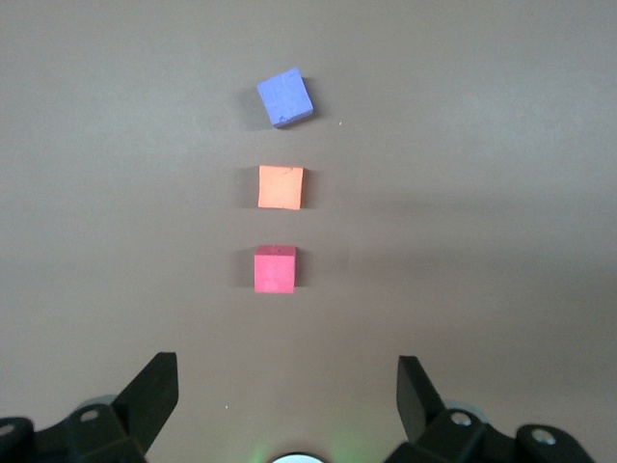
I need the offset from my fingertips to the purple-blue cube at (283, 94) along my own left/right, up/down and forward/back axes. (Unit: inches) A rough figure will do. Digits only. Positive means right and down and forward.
-1, -9, +14

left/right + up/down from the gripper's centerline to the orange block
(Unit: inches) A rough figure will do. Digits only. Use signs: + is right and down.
-1, -4

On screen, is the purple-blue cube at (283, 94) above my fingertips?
yes

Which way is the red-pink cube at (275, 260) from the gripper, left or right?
left

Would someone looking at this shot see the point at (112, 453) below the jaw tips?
yes

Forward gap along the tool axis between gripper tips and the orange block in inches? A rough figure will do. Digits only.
15

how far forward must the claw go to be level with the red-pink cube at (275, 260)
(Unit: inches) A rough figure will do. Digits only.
16

